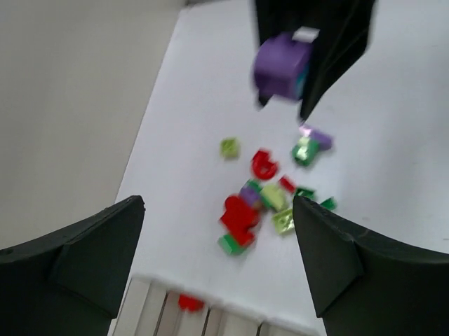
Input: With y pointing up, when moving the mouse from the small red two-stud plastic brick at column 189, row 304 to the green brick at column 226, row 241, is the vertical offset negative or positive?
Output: positive
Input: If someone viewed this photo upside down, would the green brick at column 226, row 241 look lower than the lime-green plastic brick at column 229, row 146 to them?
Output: no
